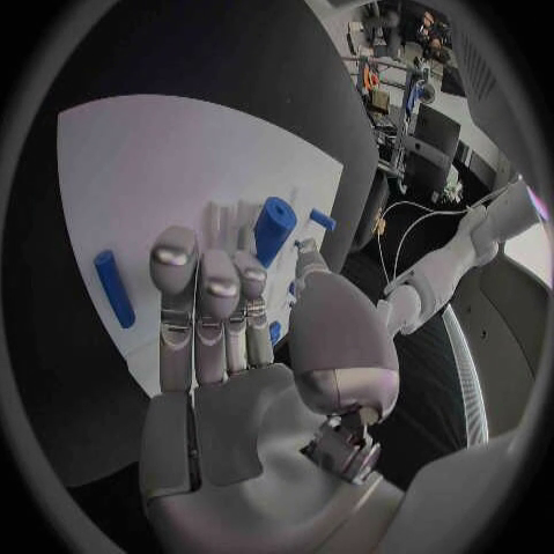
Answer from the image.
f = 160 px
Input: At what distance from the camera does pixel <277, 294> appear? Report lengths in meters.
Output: 0.277
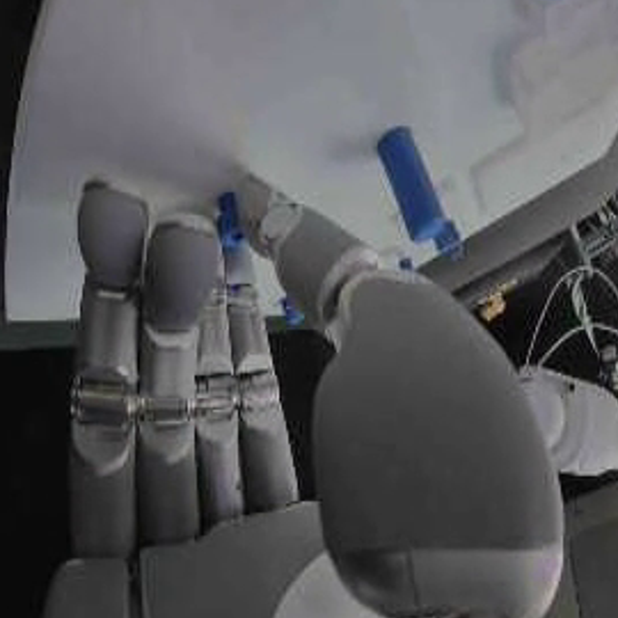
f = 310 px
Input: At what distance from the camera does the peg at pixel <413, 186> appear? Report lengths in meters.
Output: 0.114
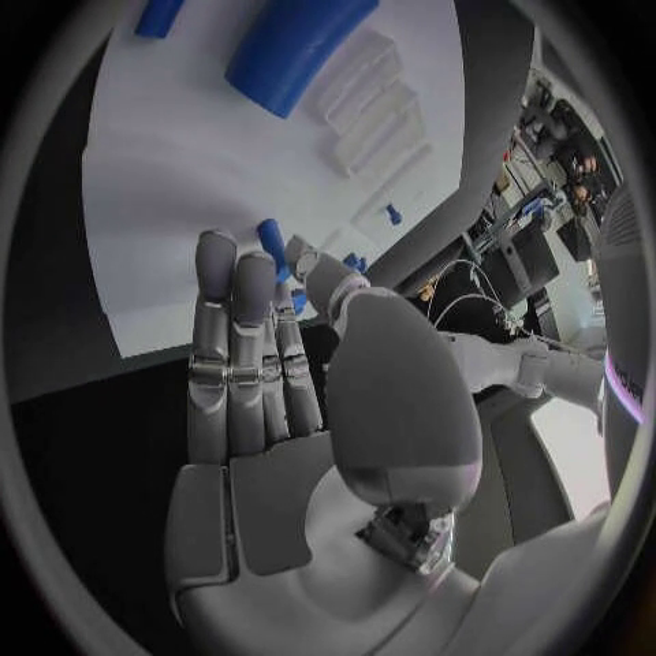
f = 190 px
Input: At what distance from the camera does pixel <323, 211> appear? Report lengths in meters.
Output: 0.163
